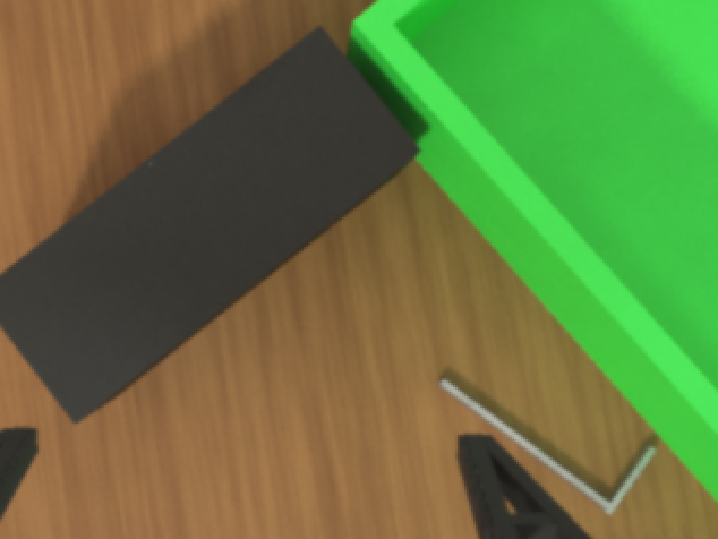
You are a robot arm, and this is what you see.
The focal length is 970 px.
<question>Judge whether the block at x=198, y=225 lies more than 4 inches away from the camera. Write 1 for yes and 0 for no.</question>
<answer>1</answer>
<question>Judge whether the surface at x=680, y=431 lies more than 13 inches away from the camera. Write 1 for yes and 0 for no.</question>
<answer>0</answer>
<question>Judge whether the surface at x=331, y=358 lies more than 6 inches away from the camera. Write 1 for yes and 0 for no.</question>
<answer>1</answer>
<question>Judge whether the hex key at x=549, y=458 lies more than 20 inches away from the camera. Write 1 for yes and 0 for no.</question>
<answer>0</answer>
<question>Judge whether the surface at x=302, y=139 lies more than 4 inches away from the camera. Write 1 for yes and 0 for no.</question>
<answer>1</answer>
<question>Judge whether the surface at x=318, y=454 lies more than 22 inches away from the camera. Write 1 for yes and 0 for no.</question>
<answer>0</answer>
